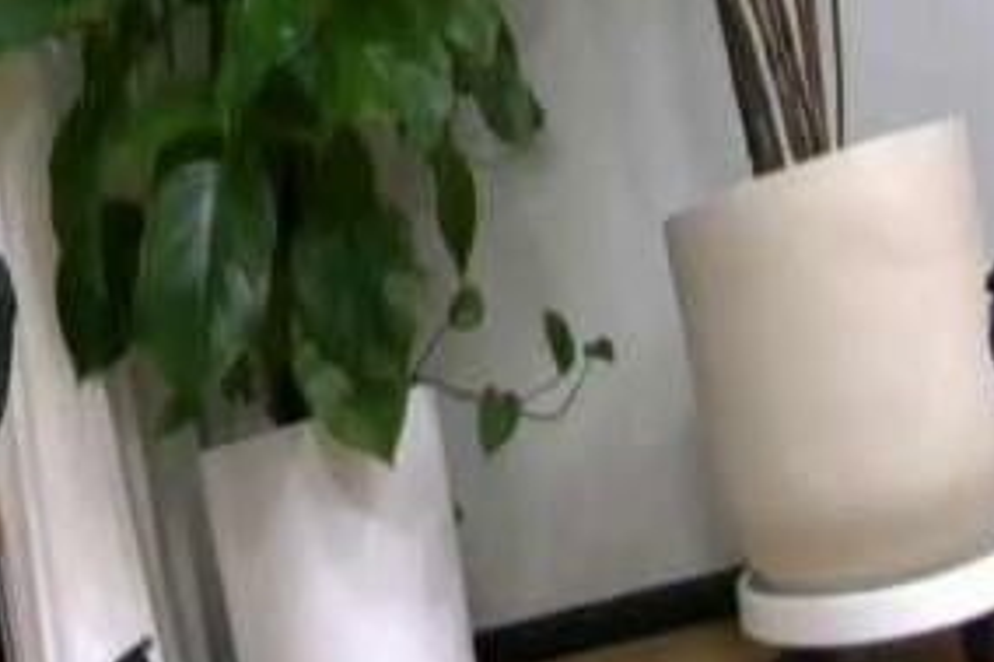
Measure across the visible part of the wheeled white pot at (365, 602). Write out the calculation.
True size ≈ 34.2 cm
Edges: (233, 628), (463, 584)
Size in pixels = √((463 − 233)² + (628 − 584)²) = 234 px
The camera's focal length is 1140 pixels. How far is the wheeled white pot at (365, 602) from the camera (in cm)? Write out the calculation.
Distance from the camera = focal length × true size / size in pixels = 1140 × 34.2 / 234 = 166.6 cm
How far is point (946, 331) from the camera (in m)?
1.39
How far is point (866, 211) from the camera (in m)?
1.39
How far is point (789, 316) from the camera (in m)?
1.43
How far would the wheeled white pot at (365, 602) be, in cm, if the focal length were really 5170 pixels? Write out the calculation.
Distance from the camera = focal length × true size / size in pixels = 5170 × 34.2 / 234 = 755.6 cm
